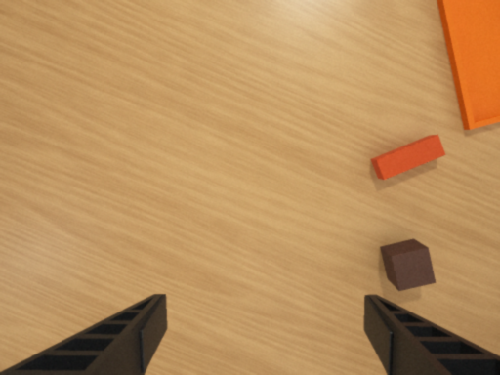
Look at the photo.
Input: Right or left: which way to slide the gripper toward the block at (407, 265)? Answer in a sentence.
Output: Relative to the end effector, the block at (407, 265) falls on the right.
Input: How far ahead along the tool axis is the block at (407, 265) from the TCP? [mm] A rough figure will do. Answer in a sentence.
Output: The along-axis distance from the fingertips to the block at (407, 265) works out to 233 millimeters.
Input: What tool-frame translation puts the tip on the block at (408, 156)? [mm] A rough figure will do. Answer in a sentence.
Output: From the current fingertip position, the block at (408, 156) is reached by moving 159 millimeters right, 62 millimeters up and 252 millimeters forward.
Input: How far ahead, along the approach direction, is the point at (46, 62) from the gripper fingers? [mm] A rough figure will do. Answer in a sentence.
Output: Along the gripper's pointing direction, the point at (46, 62) lies ahead of the fingertips by 276 millimeters.
